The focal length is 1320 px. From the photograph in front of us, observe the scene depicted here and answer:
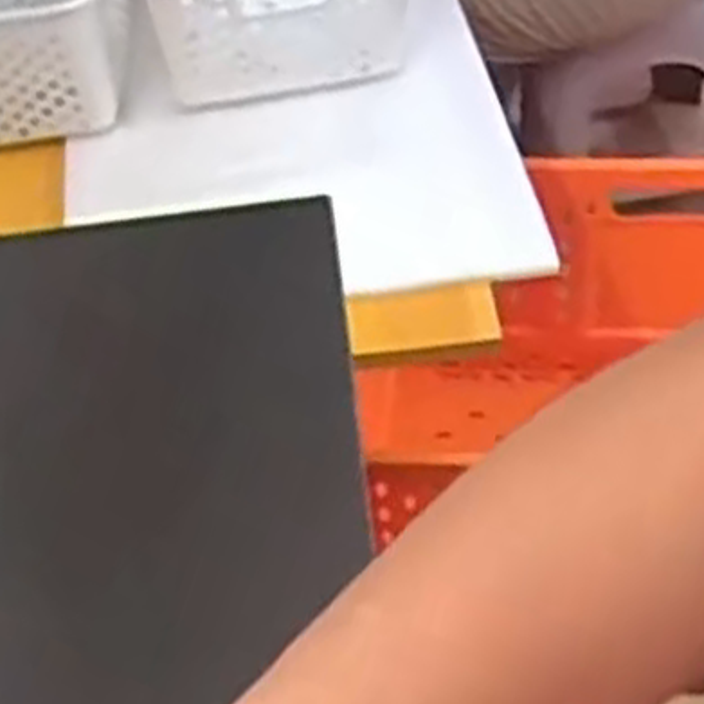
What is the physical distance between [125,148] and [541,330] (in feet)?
2.046

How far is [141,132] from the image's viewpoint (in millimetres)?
973

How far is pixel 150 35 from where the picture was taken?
961 millimetres

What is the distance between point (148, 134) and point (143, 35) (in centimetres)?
7.0

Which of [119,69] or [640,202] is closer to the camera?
[119,69]

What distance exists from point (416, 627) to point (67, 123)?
2.585 ft

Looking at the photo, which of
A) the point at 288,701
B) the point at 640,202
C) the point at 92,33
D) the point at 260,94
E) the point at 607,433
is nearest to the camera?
the point at 288,701

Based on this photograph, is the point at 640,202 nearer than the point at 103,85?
No

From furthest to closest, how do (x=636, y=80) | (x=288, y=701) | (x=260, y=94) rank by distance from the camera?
1. (x=636, y=80)
2. (x=260, y=94)
3. (x=288, y=701)

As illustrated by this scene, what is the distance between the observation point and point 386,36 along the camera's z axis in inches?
38.52

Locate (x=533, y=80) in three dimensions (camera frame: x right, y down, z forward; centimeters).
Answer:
(20.6, -30.8, 151.0)

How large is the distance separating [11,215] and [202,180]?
0.452 feet

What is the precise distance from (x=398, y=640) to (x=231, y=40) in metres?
0.797

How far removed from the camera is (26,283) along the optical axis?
1.574ft

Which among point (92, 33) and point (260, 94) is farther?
point (260, 94)

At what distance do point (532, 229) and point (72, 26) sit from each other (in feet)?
1.130

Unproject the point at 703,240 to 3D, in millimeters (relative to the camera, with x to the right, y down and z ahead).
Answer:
(352, -112, 1334)

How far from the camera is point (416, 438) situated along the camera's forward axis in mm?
1450

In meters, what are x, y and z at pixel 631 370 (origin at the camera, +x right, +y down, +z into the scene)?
(0.066, 0.004, 0.315)

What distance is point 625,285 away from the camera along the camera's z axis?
1382mm

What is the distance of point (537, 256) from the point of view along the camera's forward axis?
863 mm

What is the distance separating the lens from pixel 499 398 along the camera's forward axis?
4.999ft

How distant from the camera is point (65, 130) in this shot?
0.971m
